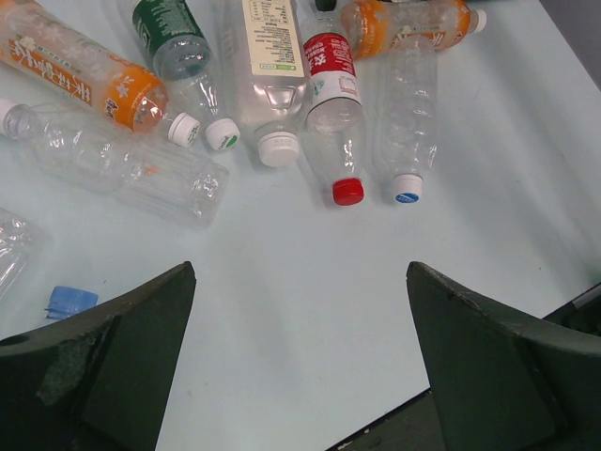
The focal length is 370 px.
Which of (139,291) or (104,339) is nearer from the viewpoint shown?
(104,339)

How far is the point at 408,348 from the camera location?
1.244 ft

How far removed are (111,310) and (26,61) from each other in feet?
1.149

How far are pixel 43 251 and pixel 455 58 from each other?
0.570m

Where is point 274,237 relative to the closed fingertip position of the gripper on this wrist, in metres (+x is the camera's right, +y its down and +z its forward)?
(-0.028, -0.009, 0.229)

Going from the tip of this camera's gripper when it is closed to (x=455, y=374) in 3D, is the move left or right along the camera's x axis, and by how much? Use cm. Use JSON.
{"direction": "right", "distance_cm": 4.3}

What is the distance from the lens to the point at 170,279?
0.421 ft

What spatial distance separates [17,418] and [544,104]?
68.4 cm

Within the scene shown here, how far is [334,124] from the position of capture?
382mm

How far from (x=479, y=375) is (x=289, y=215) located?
1.028ft

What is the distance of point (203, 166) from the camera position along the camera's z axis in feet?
1.084

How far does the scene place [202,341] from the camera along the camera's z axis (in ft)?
1.083

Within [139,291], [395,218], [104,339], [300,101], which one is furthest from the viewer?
[395,218]

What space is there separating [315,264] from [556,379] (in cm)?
32.5

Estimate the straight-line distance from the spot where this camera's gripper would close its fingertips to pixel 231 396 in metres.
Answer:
0.226

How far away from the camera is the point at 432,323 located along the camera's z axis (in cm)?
11.7

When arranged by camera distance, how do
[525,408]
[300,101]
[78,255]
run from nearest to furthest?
[525,408] < [78,255] < [300,101]

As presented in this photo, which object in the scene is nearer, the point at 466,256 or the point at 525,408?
the point at 525,408

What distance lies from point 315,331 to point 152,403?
25.9 cm

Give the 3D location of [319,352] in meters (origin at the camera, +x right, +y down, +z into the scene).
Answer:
(0.016, 0.120, 0.354)

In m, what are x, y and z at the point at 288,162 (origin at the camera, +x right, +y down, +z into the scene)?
(-0.015, -0.067, 0.372)

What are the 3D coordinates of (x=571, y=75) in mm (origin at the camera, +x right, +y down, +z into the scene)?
(440, -251, 597)

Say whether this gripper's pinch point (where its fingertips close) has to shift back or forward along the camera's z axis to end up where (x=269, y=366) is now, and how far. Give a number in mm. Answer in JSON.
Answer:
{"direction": "forward", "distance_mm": 189}

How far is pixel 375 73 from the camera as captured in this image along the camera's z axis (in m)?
0.479

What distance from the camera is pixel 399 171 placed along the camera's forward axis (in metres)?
0.402

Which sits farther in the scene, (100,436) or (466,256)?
(466,256)

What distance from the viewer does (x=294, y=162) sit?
41.1cm
